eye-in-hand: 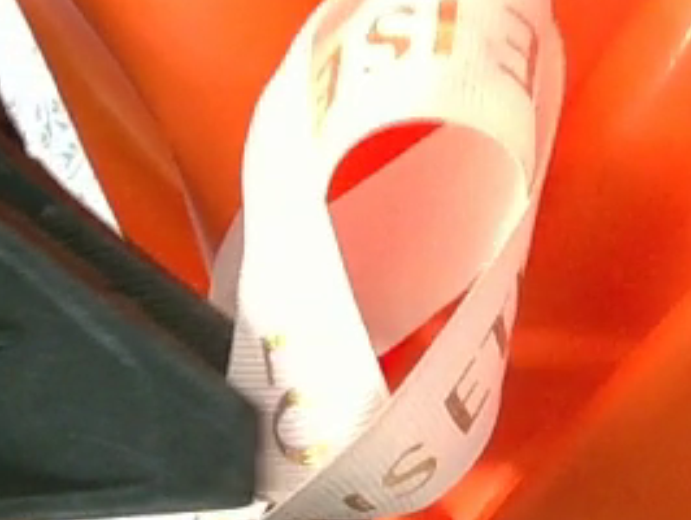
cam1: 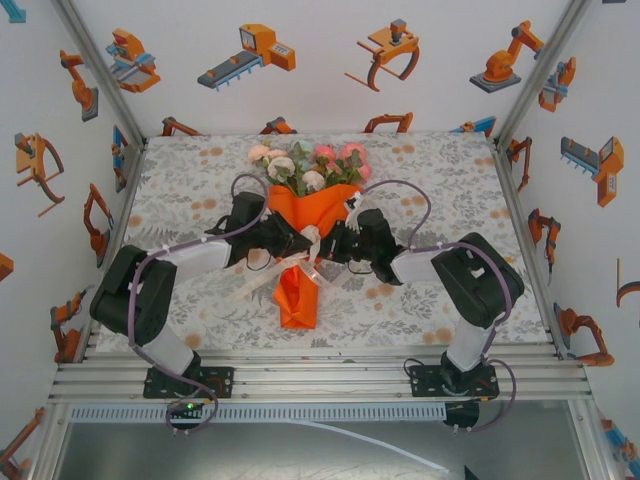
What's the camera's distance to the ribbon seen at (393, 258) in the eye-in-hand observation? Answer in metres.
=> 0.127 meters
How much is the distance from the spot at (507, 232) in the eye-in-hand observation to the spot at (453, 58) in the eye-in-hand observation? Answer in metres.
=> 0.020 meters
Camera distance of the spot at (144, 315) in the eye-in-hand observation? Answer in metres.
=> 0.128 meters
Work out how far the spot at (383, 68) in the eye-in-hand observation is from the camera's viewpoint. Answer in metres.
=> 0.112 meters
